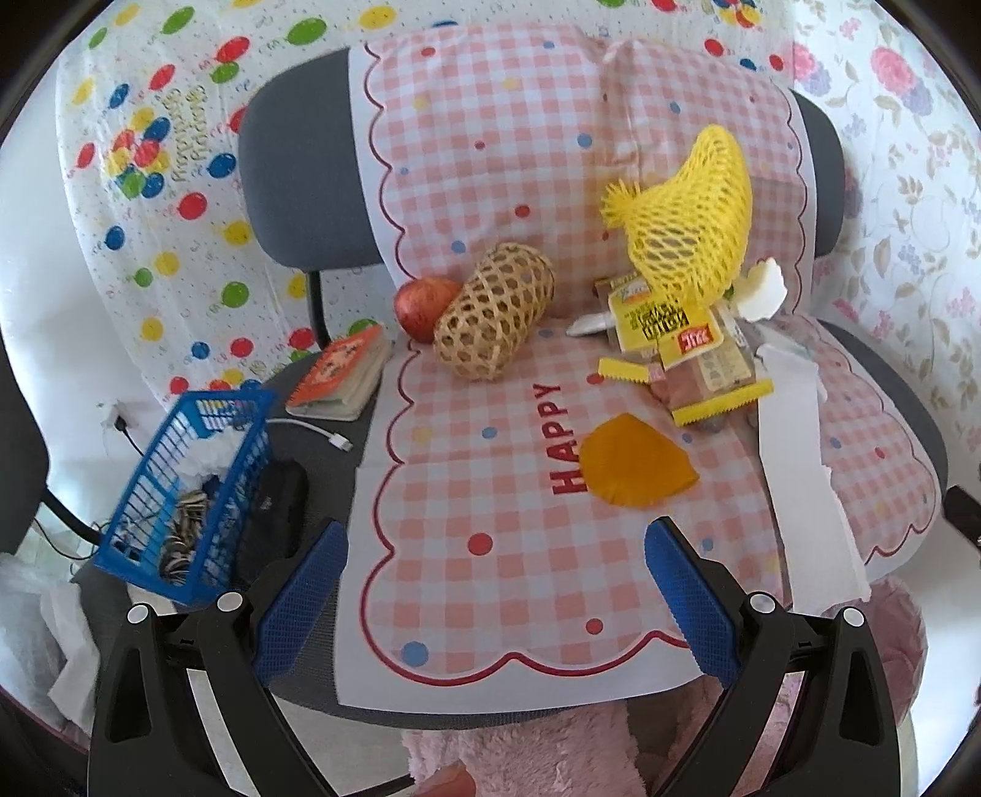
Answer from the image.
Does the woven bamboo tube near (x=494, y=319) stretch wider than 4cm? yes
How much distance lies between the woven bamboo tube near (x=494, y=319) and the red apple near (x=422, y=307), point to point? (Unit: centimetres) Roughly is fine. 10cm
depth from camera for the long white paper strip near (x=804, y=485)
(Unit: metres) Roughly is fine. 0.21m
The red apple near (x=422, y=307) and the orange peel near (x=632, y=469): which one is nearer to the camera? the orange peel
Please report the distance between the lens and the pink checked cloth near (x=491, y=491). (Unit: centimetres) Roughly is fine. 25cm
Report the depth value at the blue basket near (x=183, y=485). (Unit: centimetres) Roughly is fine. 22cm
